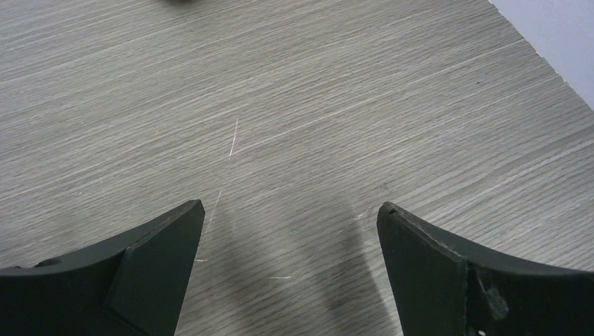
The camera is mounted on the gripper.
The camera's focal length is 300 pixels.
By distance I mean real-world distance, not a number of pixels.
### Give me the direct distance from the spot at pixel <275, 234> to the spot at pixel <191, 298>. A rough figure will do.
About 58 millimetres, straight-line.

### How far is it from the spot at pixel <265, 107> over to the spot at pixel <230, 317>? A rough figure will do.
The distance is about 135 millimetres.

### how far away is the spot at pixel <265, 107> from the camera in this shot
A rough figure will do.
Close to 214 millimetres.

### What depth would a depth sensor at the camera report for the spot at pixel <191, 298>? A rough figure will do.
About 168 millimetres from the camera.

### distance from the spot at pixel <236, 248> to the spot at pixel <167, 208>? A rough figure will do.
Best guess: 51 millimetres.

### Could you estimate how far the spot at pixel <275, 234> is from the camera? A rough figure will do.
It's 180 millimetres away.

